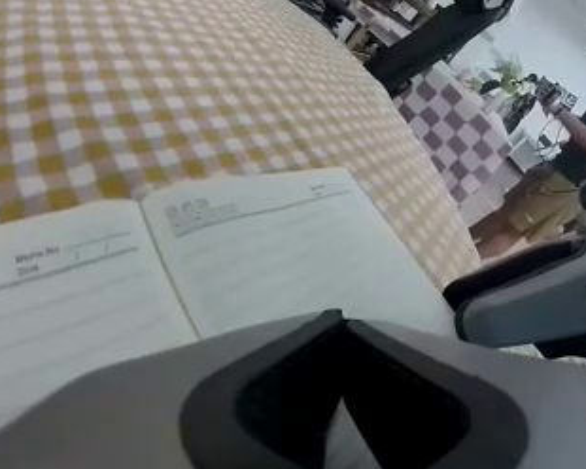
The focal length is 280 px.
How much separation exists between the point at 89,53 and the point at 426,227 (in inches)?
11.63

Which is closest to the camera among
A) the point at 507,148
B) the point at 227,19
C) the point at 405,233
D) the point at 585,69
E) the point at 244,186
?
the point at 244,186

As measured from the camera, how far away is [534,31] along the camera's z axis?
3.52m

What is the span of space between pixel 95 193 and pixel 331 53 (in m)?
0.37

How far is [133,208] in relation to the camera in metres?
0.13

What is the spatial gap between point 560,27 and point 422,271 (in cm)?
713.4

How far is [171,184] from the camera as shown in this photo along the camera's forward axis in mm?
142

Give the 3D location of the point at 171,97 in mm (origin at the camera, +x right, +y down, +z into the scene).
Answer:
(-83, -87, 171)

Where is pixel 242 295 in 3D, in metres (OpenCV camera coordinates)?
(-0.023, 0.028, 0.132)

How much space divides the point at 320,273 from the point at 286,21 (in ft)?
1.24

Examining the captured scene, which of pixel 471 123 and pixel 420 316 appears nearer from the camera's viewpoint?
pixel 420 316

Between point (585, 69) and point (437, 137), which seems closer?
point (437, 137)

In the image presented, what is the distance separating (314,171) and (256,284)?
0.328 ft

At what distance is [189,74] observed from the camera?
0.19 metres

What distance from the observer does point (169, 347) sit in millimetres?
107

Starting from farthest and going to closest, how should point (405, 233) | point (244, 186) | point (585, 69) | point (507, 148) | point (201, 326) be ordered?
point (585, 69) > point (507, 148) > point (405, 233) > point (244, 186) > point (201, 326)

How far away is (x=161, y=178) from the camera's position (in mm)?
141

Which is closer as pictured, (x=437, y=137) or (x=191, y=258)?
(x=191, y=258)

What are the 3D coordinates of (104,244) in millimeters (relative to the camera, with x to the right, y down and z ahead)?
(-78, 7, 112)

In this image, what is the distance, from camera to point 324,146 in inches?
8.88

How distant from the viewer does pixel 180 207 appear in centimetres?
13.9

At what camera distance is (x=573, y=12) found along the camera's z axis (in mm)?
2830

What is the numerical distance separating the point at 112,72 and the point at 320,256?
17.7 centimetres
